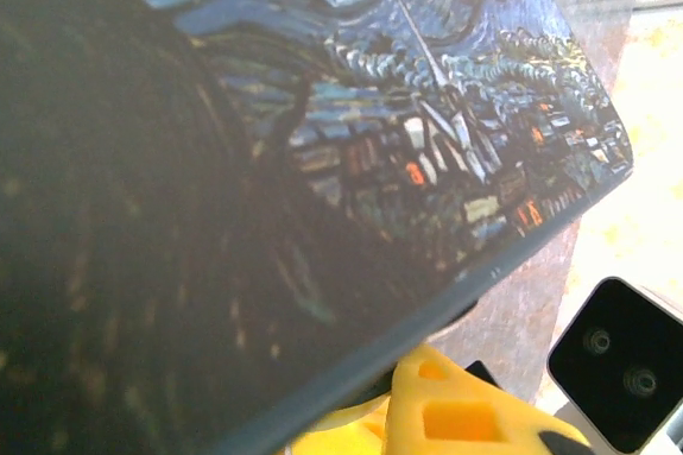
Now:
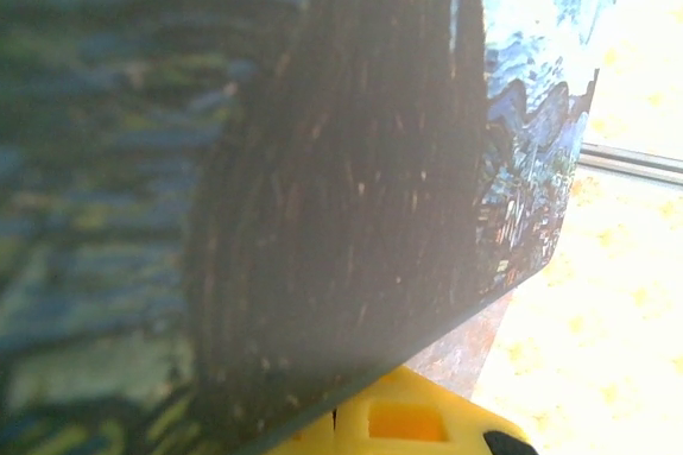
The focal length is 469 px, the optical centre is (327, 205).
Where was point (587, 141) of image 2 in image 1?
out of view
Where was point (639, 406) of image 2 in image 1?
out of view
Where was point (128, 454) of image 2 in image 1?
on the gripper
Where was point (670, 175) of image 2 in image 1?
out of view
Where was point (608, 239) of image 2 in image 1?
out of view
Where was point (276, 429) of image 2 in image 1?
on the gripper
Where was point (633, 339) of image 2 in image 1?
out of view
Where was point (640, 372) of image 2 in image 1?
out of view
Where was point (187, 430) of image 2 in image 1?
on the gripper
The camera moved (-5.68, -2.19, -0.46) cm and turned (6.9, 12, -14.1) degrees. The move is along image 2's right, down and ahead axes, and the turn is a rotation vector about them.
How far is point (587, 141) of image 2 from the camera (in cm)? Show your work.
Same point in image 1: out of view, so can't triangulate
Estimated depth ≈ 75.0 cm
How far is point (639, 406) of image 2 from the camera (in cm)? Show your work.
Same point in image 1: out of view, so can't triangulate
Estimated depth ≈ 59.0 cm
